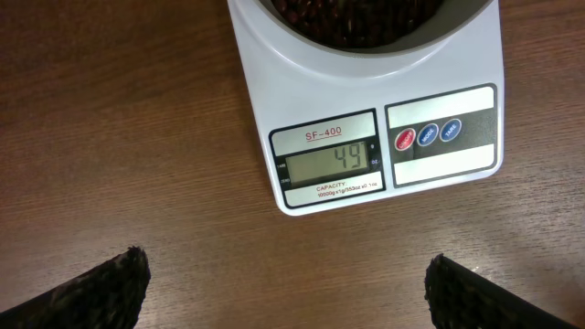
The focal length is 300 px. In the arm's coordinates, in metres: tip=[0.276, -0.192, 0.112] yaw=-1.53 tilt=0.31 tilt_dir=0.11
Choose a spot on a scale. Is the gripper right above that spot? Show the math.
Scale: at (378, 117)
Spot straight below the gripper: (295, 192)
Error right in the picture ≈ 0.051 m
Error up in the picture ≈ 0.050 m
Picture right, in the arm's axes = (cos(yaw), sin(yaw)) = (cos(-1.53), sin(-1.53)) = (0.041, -0.999)
Picture up, in the arm's axes = (-sin(yaw), cos(yaw)) = (0.999, 0.041)
Move = error right × picture right + error up × picture up = 0.051 × (0.041, -0.999) + 0.050 × (0.999, 0.041) = (0.052, -0.049) m
Target = tip + move = (0.276, -0.192) + (0.052, -0.049) = (0.328, -0.241) m
Distance to move = √(0.052² + (-0.049)²) = 0.071 m
Lined up (within 0.02 m)? 0.071 ≥ 0.02, so no
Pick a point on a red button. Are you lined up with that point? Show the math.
Red button: at (407, 136)
Spot straight below the gripper: (295, 192)
Error right in the picture ≈ 0.071 m
Error up in the picture ≈ 0.038 m
Picture right, in the arm's axes = (cos(yaw), sin(yaw)) = (cos(-1.53), sin(-1.53)) = (0.041, -0.999)
Picture up, in the arm's axes = (-sin(yaw), cos(yaw)) = (0.999, 0.041)
Move = error right × picture right + error up × picture up = 0.071 × (0.041, -0.999) + 0.038 × (0.999, 0.041) = (0.041, -0.069) m
Target = tip + move = (0.276, -0.192) + (0.041, -0.069) = (0.317, -0.261) m
Distance to move = √(0.041² + (-0.069)²) = 0.080 m
Lined up (within 0.02 m)? 0.080 ≥ 0.02, so no
